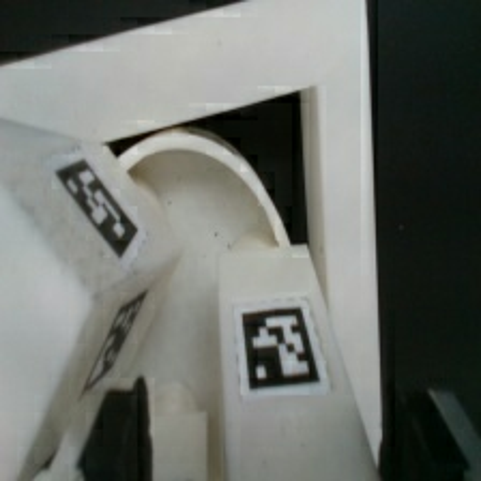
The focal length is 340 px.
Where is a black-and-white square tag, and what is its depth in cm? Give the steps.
Location: (278, 342)
Endpoints: (237, 351), (318, 345)
Apparent size = sqrt((318 - 237)^2 + (351 - 345)^2) = 81 px
Actual size: about 2.4 cm
Distance = focal length * actual size / apparent size = 340 * 2.4 / 81 = 10.1 cm
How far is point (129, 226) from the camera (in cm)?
10.3
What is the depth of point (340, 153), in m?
0.132
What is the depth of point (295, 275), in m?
0.121
